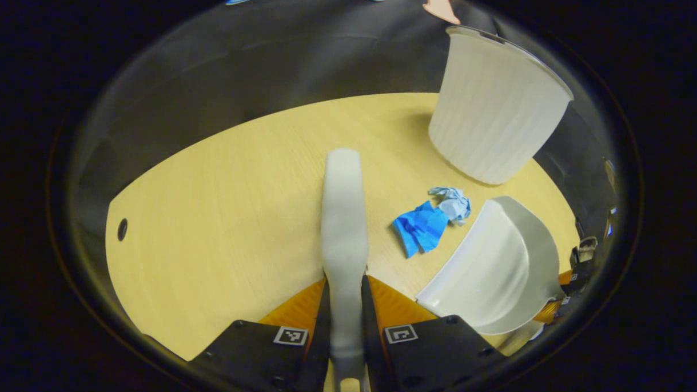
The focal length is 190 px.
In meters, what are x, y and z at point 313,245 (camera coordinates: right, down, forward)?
(-0.037, 0.061, 0.186)

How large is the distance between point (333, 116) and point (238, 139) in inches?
7.90

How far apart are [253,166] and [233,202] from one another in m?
0.074

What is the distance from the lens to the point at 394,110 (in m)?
0.388

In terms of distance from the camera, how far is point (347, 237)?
0.140m

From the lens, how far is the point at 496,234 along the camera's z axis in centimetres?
20.1

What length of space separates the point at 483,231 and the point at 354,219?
20.2cm

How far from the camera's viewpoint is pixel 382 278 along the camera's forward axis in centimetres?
16.9

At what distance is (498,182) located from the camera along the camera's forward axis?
9.59 inches

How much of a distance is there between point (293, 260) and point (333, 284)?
0.071 meters

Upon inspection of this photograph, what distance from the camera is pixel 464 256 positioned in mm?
184

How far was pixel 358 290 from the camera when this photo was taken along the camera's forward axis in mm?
118

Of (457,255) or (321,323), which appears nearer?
(321,323)

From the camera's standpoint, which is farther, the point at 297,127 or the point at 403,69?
the point at 403,69

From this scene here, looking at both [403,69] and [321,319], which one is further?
[403,69]

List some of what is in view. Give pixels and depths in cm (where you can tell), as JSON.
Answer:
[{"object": "small grey broom", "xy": [343, 217], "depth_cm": 15.0}, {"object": "bin", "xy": [493, 108]}, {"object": "wooden desktop", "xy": [218, 217], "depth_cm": 19.1}]

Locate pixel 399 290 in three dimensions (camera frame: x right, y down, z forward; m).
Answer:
(0.054, 0.112, 0.162)

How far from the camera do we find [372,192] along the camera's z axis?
9.21 inches
